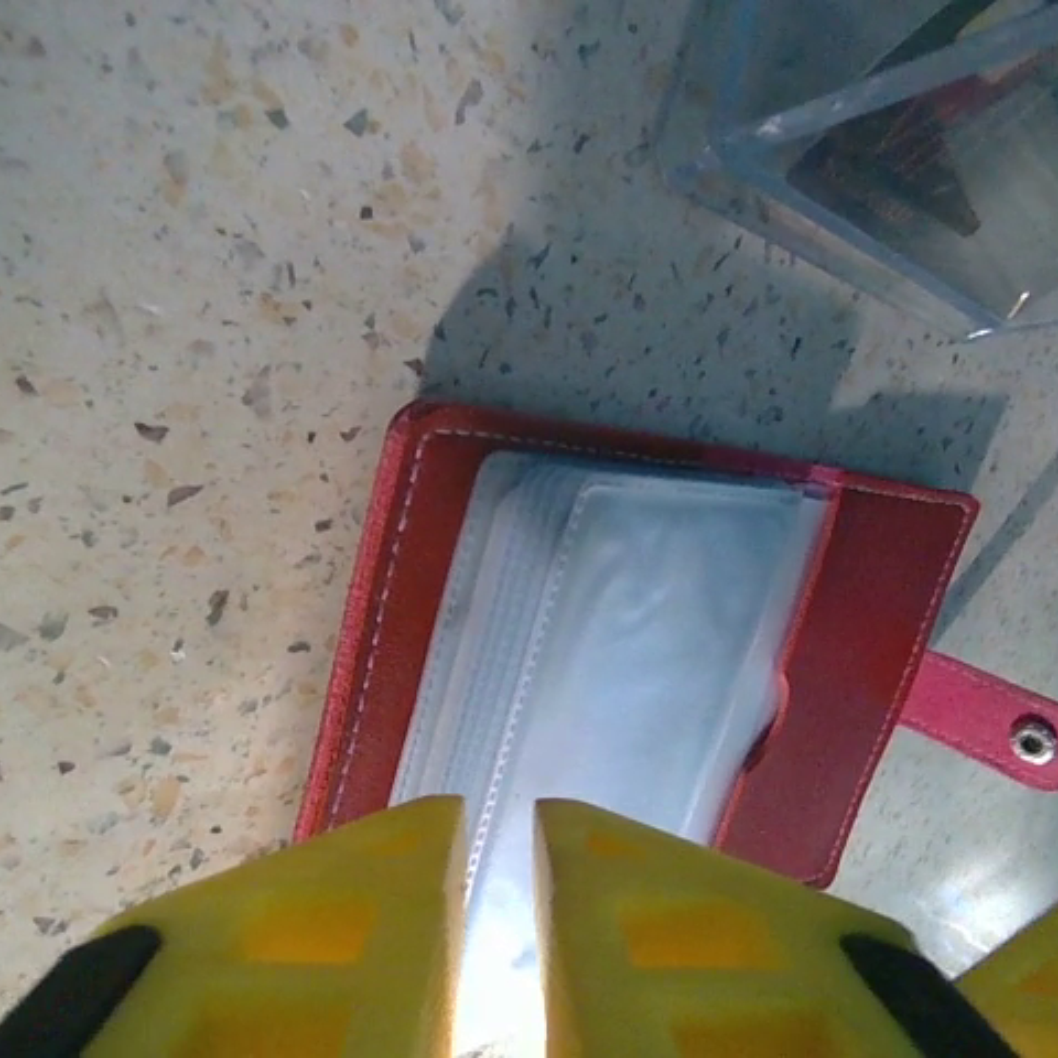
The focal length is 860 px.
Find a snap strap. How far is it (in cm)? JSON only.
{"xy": [1008, 728], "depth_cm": 20.6}
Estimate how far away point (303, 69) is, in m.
0.08
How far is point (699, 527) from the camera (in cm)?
12.5
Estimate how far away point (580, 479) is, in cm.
10.6
